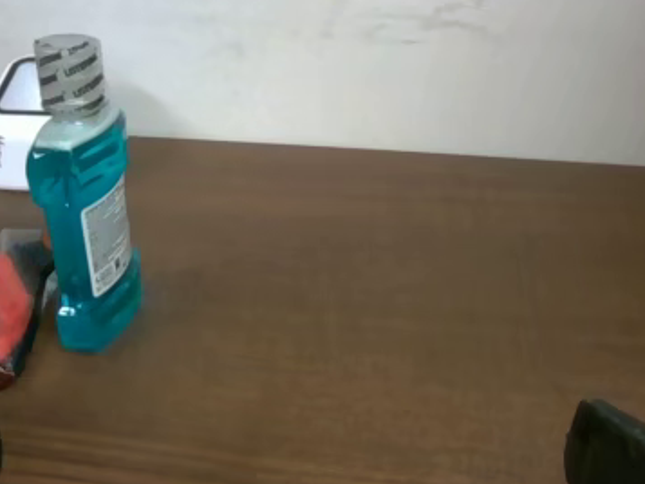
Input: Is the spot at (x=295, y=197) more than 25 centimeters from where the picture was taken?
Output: yes
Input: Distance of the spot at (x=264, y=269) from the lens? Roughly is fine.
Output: 43 centimeters
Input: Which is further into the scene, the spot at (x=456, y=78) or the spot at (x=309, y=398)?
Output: the spot at (x=456, y=78)
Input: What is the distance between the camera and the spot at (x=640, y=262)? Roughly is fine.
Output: 48 centimeters
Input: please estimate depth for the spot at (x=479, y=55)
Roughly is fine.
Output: 58 centimeters
